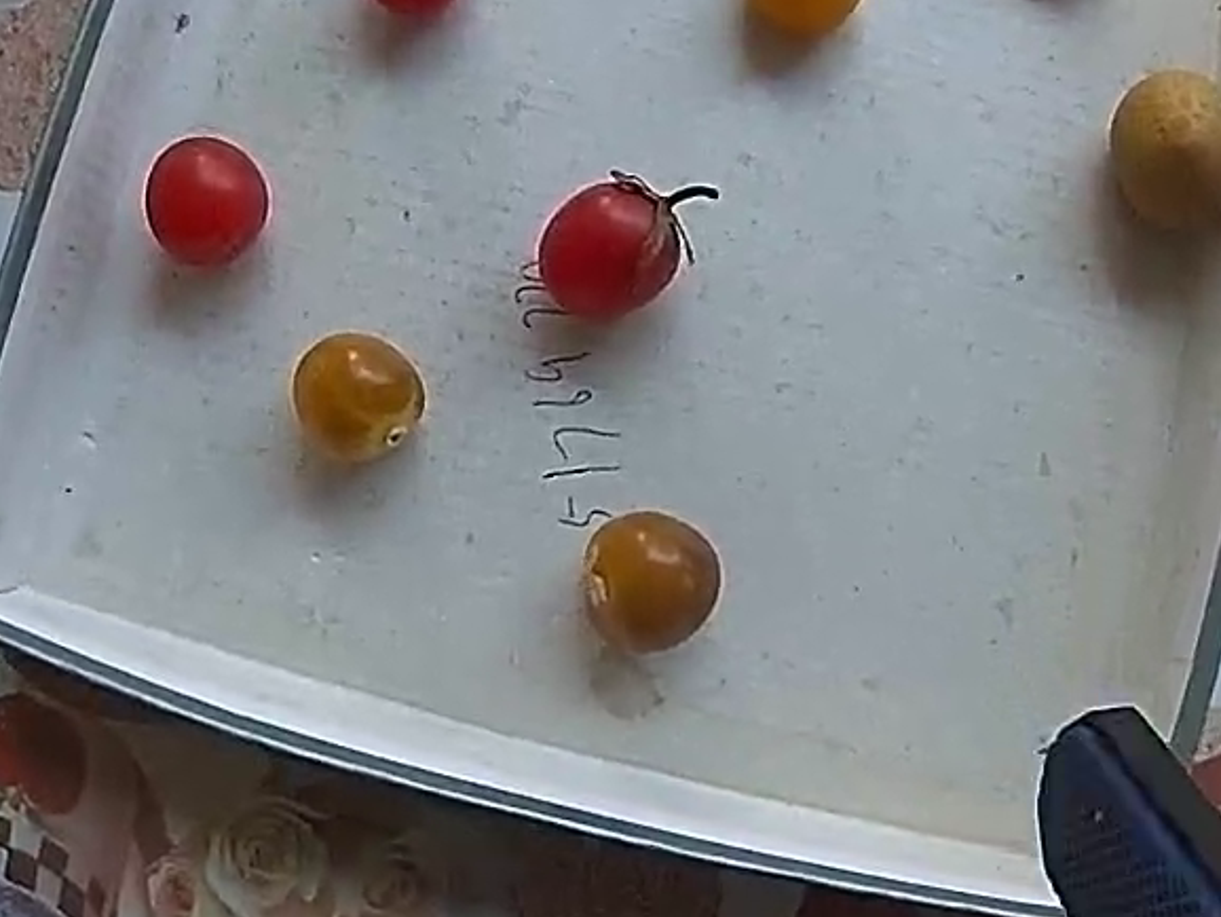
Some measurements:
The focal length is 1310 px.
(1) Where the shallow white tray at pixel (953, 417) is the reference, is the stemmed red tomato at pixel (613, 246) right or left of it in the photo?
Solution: Left
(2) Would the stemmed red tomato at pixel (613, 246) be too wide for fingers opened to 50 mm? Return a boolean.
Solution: False
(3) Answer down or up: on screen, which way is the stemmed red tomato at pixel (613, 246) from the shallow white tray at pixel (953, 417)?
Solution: Up
